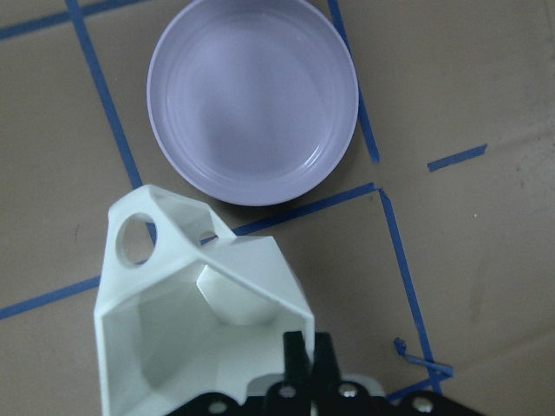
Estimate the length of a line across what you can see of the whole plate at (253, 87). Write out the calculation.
True size ≈ 19.8 cm
Edge pixels: (147, 102), (357, 102)
Size in pixels = 357 - 147 = 210 px
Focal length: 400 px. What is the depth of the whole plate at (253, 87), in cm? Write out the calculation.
Depth = focal length * true size / size in pixels = 400 * 19.8 / 210 = 37.7 cm
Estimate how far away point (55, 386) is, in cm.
39.8
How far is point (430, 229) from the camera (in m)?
0.45
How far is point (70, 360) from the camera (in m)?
0.40
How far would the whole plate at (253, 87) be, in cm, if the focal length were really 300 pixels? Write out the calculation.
Depth = focal length * true size / size in pixels = 300 * 19.8 / 210 = 28.3 cm
